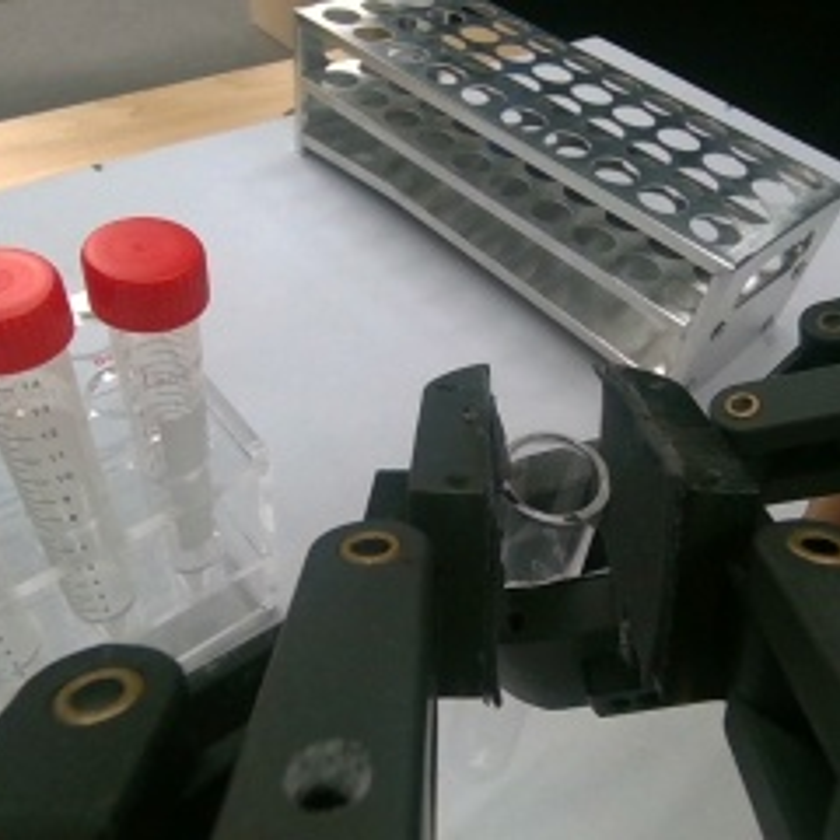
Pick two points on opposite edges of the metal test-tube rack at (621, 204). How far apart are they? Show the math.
Real size ≈ 25.4 cm
Edge pixels: (298, 50), (781, 299)
Apparent size = √((781 − 298)² + (299 − 50)²) = 543 px
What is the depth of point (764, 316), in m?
0.34
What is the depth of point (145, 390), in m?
0.15
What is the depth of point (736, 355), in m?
0.34
